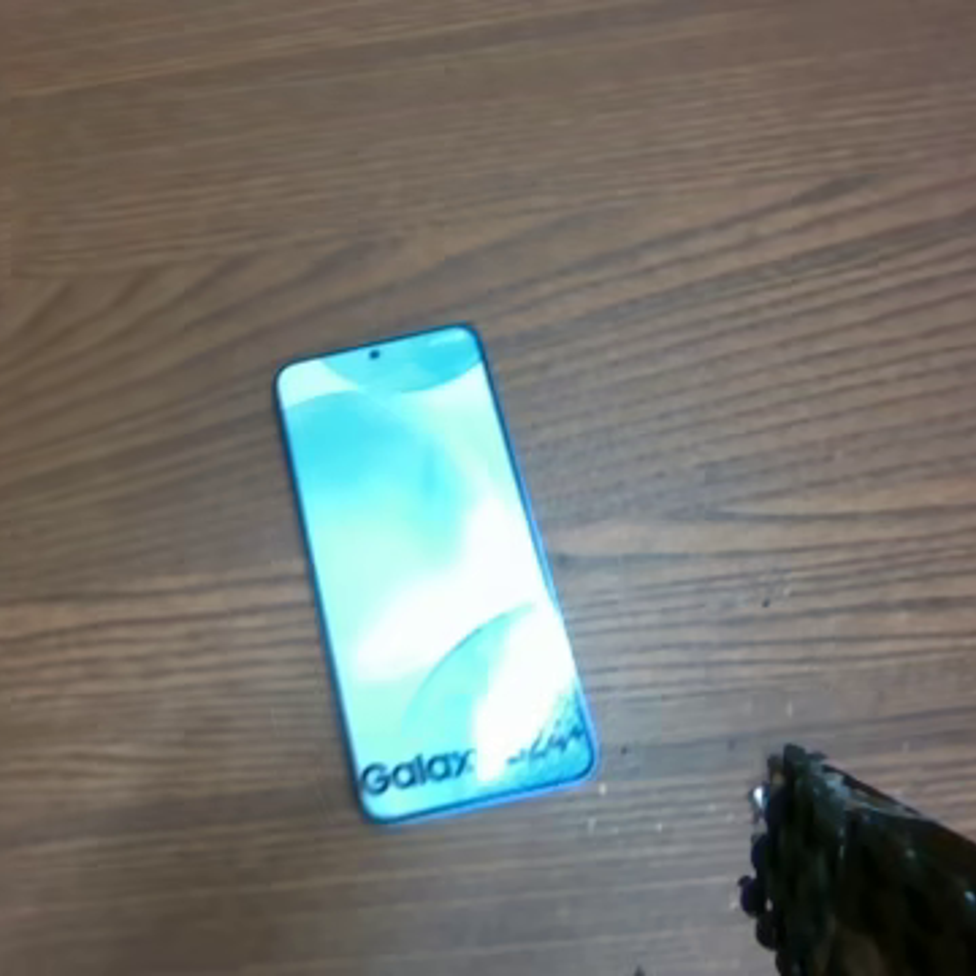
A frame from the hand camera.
### My fingers vs the phone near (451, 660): how far apart, left to right (millimeters)?
29 millimeters right.

### How far ahead along the tool axis is the phone from the TCP (millimeters)?
158 millimeters.

